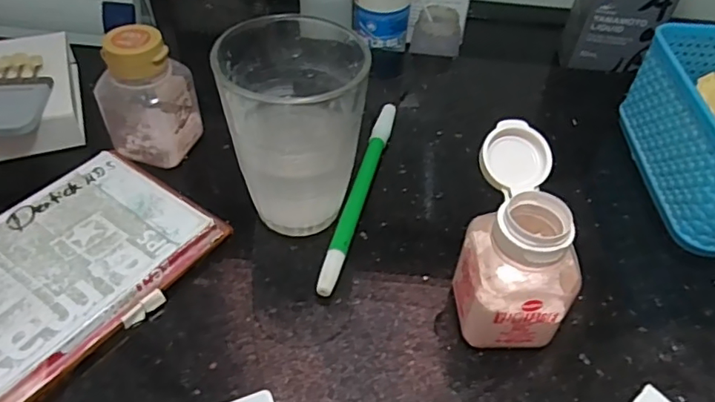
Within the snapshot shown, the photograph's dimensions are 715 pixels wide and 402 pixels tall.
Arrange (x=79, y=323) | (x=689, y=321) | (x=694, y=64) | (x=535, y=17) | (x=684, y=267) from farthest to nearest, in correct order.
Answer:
(x=535, y=17) > (x=694, y=64) > (x=684, y=267) > (x=689, y=321) > (x=79, y=323)

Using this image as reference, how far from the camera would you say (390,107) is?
350 millimetres

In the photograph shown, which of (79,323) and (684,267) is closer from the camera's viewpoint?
(79,323)

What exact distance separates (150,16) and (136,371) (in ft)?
0.934

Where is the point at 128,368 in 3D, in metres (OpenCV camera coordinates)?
(-0.097, 0.071, 0.231)

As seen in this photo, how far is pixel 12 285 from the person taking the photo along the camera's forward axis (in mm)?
239

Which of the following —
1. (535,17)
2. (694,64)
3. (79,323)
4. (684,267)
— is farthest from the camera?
(535,17)

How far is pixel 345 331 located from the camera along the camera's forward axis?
24.6 centimetres

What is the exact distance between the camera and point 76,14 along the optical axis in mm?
388

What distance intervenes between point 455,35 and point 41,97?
0.912ft

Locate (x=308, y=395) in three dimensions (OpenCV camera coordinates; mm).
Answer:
(-20, 80, 225)

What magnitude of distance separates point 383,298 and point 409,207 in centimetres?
6.3

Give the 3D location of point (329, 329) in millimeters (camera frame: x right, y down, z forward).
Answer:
(-13, 58, 246)

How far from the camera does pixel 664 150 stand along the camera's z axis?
30.4 cm

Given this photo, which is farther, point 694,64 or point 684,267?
point 694,64

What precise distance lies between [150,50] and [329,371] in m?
0.179

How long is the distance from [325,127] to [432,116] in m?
0.107

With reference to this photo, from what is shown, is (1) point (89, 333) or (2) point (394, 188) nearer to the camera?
(1) point (89, 333)

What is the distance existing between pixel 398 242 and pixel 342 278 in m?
0.039

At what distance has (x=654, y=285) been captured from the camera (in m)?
0.273

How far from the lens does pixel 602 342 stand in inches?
9.81

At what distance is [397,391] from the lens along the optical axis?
0.752ft

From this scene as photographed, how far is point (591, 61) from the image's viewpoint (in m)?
0.403
